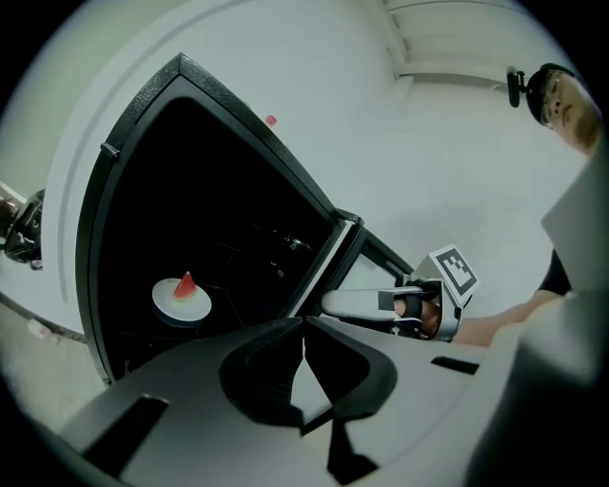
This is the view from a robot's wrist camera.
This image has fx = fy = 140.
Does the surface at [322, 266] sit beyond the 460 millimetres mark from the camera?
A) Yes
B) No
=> B
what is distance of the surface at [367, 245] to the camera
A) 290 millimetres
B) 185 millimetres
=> A
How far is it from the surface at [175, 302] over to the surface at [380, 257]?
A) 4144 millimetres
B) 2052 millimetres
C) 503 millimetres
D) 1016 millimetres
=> C
